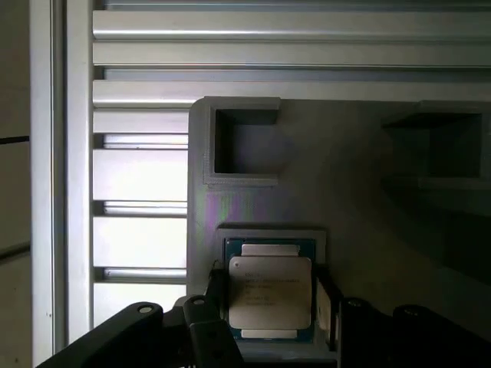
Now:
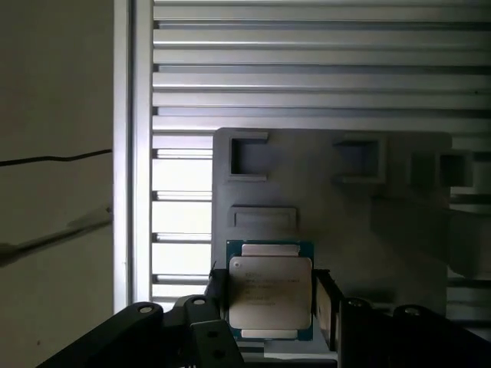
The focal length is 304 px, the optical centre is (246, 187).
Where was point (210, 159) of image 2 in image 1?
[186, 151]
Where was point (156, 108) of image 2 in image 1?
[102, 69]
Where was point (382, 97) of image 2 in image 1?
[468, 50]
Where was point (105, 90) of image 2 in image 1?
hidden
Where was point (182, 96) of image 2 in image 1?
[143, 48]
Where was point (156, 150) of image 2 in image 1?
[100, 136]
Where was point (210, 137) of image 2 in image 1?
[186, 115]
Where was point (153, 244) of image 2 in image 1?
[96, 285]
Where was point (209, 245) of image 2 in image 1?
[185, 289]
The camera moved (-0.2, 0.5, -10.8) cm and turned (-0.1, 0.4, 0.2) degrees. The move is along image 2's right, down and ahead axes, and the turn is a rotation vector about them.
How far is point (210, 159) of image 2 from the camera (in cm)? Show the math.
Match in image 1: (186, 151)
Lens distortion: small
Without the rotation = (186, 151) rotated by (0.1, -0.4, -0.2) degrees = (184, 151)
Parallax in x = 184 − 210 = -26 px
Pixels from centre = 184 − 246 = -62 px
Depth = (focal length × move right − pixels from centre × move ahead) / parallax = (304 × (-0.2) − (-62) × (-10.8)) / (-26) = (-60.8 − 669.6) / (-26) = -730.4 / (-26) = 28.1 cm
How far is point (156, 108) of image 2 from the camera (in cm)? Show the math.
Match in image 1: (102, 69)
Lens distortion: small
Without the rotation = (102, 69) rotated by (0.1, -0.4, -0.2) degrees = (99, 69)
Parallax in x = 99 − 156 = -57 px
Pixels from centre = 99 − 246 = -147 px
Depth = (focal length × move right − pixels from centre × move ahead) / parallax = (304 × (-0.2) − (-147) × (-10.8)) / (-57) = (-60.8 − 1587.6) / (-57) = -1648.4 / (-57) = 28.9 cm
